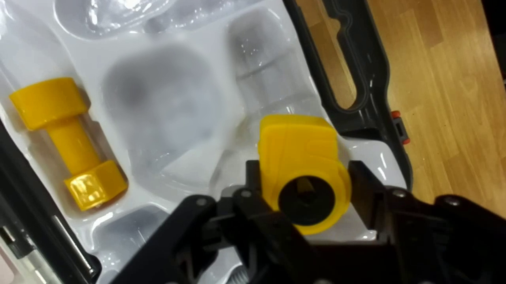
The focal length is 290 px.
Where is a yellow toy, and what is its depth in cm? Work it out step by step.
Pixel: (301, 161)
Endpoints: (299, 115), (310, 234)
Apparent size = √((310 − 299)² + (234 − 115)²) = 120 px
True size ≈ 6.7 cm
Distance = focal length × true size ÷ apparent size = 290 × 6.7 ÷ 120 = 16.2 cm
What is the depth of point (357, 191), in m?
0.152
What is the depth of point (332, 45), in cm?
33.9
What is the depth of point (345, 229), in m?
0.193
